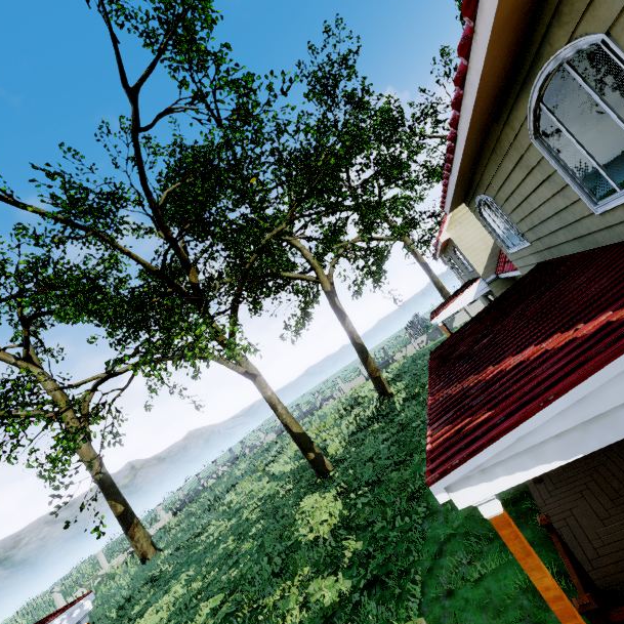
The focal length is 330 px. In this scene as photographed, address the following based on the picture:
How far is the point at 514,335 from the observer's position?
14.2ft

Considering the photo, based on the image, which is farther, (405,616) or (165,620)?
(165,620)

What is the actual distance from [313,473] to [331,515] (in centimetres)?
620

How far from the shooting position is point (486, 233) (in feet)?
51.7

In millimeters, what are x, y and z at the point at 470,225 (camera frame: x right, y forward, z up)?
(7802, 15962, 4215)

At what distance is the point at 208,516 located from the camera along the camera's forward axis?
73.4 feet

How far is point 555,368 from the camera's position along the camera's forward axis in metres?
2.73

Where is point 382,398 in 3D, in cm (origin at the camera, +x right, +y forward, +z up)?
(489, 2248, -592)

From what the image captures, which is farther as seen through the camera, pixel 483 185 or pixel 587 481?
pixel 483 185

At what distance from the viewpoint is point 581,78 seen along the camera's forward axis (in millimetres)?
3102

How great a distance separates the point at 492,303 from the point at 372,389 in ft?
71.2

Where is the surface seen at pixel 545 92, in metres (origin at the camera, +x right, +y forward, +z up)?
(2.66, 3.69, 2.49)

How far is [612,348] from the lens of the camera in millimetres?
2378

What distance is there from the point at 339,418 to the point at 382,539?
57.8 feet

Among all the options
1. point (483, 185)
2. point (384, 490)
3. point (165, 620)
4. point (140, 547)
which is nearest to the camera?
point (483, 185)

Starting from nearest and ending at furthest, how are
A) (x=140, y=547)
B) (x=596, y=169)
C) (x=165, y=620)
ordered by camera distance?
(x=596, y=169), (x=165, y=620), (x=140, y=547)

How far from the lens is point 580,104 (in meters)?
3.35

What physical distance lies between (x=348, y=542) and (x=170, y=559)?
50.5ft

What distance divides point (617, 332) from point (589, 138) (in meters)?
2.41

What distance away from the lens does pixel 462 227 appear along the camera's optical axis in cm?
1609

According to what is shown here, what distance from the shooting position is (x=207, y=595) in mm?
11828

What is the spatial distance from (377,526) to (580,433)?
26.5 feet

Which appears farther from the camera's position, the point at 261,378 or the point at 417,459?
the point at 261,378
